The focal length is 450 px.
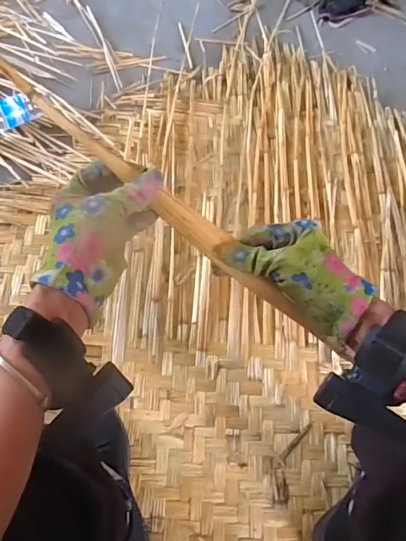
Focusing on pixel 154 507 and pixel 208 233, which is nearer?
pixel 208 233

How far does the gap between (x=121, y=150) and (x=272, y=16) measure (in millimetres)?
683

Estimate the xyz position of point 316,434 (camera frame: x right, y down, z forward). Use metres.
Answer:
(0.188, 0.275, 0.791)

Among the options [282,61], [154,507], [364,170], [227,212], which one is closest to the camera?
[154,507]

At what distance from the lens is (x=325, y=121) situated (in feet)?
3.648

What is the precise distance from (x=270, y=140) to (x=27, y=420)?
3.027 ft

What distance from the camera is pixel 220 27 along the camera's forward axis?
1239mm

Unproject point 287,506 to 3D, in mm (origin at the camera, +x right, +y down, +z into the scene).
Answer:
(130, 372, 741)

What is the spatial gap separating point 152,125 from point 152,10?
1.360ft

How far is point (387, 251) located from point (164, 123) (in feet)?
1.861

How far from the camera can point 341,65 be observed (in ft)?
3.982

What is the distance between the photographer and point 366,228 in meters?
0.984

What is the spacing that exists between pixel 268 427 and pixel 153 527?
9.55 inches

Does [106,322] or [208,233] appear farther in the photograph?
[106,322]

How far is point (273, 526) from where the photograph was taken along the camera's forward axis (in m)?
0.722

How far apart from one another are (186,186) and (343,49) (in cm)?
68.4

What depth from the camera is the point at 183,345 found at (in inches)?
32.41

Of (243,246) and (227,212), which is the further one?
(227,212)

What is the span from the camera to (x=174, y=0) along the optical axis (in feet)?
4.066

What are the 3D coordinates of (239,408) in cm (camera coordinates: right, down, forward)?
(6.0, 23.7, 79.6)

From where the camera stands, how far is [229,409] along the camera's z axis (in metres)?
0.792

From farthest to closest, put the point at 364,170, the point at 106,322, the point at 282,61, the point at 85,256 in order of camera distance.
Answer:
1. the point at 282,61
2. the point at 364,170
3. the point at 106,322
4. the point at 85,256

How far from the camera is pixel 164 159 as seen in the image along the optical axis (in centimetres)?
98.6
